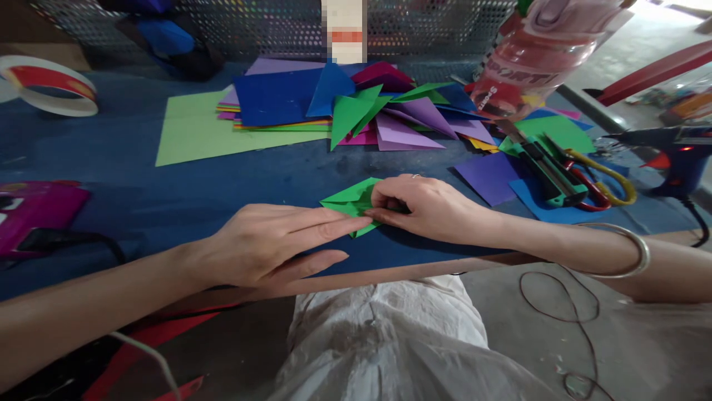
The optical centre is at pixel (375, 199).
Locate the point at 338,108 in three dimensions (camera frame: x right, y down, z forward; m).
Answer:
(-0.057, -0.187, 0.269)

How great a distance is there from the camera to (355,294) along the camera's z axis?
0.365 m

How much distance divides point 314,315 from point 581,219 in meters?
0.503

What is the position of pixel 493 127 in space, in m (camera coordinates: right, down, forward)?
(0.196, -0.162, 0.291)

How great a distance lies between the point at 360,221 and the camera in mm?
160

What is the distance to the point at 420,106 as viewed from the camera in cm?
24.5

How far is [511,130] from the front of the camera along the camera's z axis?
0.261m

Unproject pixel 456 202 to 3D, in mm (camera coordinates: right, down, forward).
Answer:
(71, 2, 154)

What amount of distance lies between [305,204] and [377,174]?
105 millimetres

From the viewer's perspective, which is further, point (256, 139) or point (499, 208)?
point (256, 139)

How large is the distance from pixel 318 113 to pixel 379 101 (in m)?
0.097

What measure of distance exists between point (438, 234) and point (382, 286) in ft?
0.999

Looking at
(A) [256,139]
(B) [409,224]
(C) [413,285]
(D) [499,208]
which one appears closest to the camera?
(B) [409,224]

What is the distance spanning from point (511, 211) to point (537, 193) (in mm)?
51

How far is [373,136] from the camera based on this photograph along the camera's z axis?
269 millimetres

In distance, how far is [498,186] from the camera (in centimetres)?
23.3

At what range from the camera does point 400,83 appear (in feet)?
0.929

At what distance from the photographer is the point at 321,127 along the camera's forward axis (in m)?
0.275

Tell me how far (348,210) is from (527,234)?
17.0cm

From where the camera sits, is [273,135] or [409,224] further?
[273,135]

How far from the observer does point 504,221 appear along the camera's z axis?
14.9 cm

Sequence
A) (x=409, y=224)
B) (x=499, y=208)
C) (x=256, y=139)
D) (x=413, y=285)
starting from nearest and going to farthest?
(x=409, y=224) < (x=499, y=208) < (x=256, y=139) < (x=413, y=285)

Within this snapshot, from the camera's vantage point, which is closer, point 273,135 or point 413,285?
point 273,135
